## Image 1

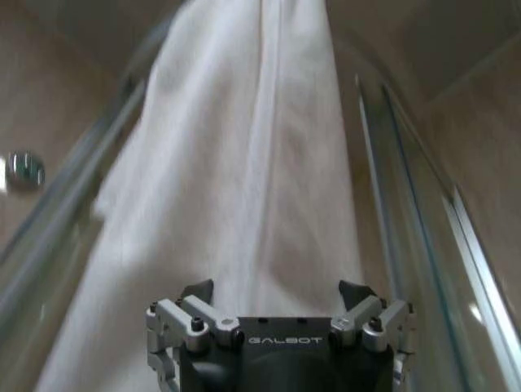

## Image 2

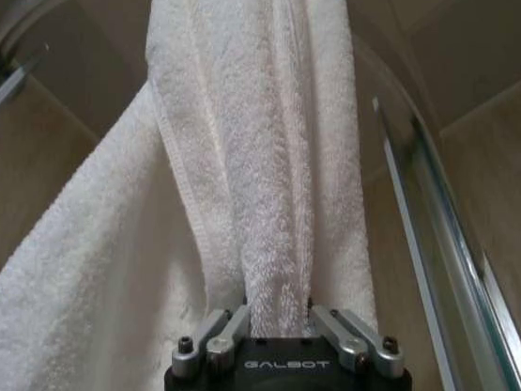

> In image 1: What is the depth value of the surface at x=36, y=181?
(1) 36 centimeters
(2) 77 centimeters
2
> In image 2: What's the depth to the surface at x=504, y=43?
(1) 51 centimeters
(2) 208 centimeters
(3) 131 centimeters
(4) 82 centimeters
4
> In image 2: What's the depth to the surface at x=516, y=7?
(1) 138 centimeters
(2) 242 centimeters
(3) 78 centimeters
3
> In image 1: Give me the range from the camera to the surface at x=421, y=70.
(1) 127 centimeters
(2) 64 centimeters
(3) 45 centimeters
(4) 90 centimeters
4
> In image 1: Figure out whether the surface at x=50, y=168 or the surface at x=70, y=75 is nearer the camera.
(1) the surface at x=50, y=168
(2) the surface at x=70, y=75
1
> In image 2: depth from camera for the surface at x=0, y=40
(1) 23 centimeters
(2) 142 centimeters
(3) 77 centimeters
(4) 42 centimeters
4
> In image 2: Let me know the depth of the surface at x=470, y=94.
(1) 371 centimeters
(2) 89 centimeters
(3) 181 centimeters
2
